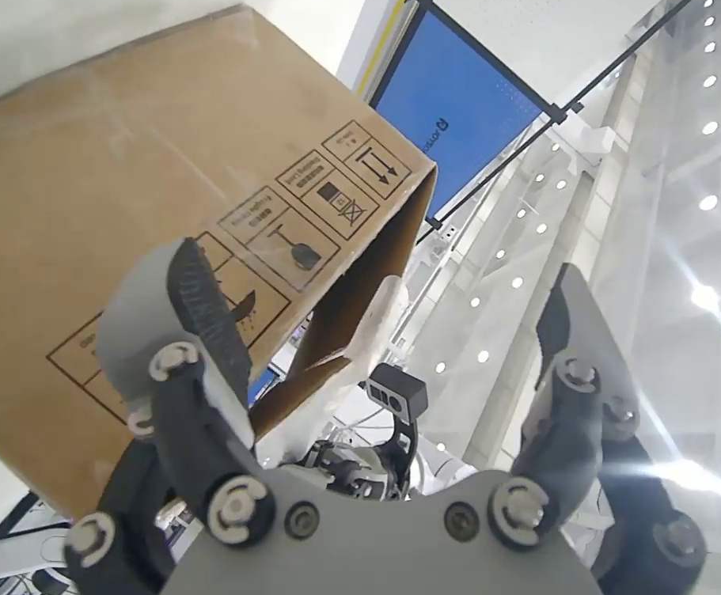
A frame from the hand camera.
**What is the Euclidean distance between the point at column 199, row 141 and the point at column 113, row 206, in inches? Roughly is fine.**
Estimated: 2 in.

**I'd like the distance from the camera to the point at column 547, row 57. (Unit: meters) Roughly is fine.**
The camera is 1.88 m from the point at column 547, row 57.

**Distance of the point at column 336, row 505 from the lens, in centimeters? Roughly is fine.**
About 7 cm from the camera.

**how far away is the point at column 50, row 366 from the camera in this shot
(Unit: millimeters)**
It's roughly 128 mm from the lens.

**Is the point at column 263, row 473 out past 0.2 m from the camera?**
No

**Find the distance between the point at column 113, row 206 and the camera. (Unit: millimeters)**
It's about 153 mm away.

